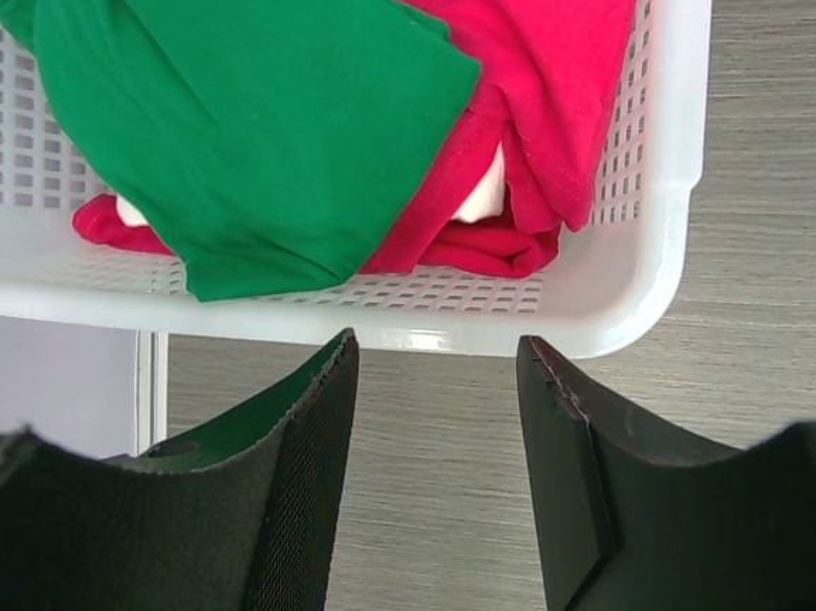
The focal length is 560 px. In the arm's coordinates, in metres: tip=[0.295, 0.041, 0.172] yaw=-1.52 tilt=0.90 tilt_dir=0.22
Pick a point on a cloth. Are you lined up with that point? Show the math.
Cloth: pixel (256, 98)
Where the gripper would land, going straight down: (474, 325)
Offset right in the image ~ -0.085 m
Offset up in the image ~ 0.087 m
Image right, in the arm's axes = (cos(yaw), sin(yaw)) = (cos(-1.52), sin(-1.52)) = (0.051, -0.999)
Image up, in the arm's axes = (-sin(yaw), cos(yaw)) = (0.999, 0.051)
Move = offset right * image right + offset up * image up = -0.085 * (0.051, -0.999) + 0.087 * (0.999, 0.051) = (0.083, 0.089) m
New position = tip + move = (0.295, 0.041) + (0.083, 0.089) = (0.378, 0.130) m
Length of the move = sqrt(0.083**2 + 0.089**2) = 0.122 m
Lined up (within 0.02 m)? 0.122 >= 0.02, so no
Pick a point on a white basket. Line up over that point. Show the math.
White basket: pixel (611, 284)
Where the gripper would land, going straight down: (474, 325)
Offset right in the image ~ 0.049 m
Offset up in the image ~ 0.015 m
Image right, in the arm's axes = (cos(yaw), sin(yaw)) = (cos(-1.52), sin(-1.52)) = (0.051, -0.999)
Image up, in the arm's axes = (-sin(yaw), cos(yaw)) = (0.999, 0.051)
Move = offset right * image right + offset up * image up = 0.049 * (0.051, -0.999) + 0.015 * (0.999, 0.051) = (0.017, -0.048) m
New position = tip + move = (0.295, 0.041) + (0.017, -0.048) = (0.312, -0.007) m
Length of the move = sqrt(0.017**2 + (-0.048)**2) = 0.051 m
Lined up already (within 0.02 m)? 0.051 >= 0.02, so no
